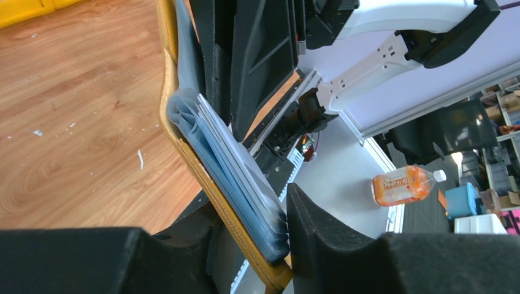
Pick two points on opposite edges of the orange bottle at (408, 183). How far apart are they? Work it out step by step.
Physical size ~ 10.4 cm
Opposite edges: (405, 167), (412, 201)
Apparent size = sqrt((412 - 405)**2 + (201 - 167)**2) = 35 px
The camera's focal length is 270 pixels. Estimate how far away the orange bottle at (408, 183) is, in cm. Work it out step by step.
Distance = focal length * physical size / apparent size = 270 * 10.4 / 35 = 80.2 cm
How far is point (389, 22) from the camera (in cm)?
31.8
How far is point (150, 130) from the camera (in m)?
0.463
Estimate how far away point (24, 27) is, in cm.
39.4
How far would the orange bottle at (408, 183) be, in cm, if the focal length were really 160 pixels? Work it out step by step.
Distance = focal length * physical size / apparent size = 160 * 10.4 / 35 = 47.5 cm
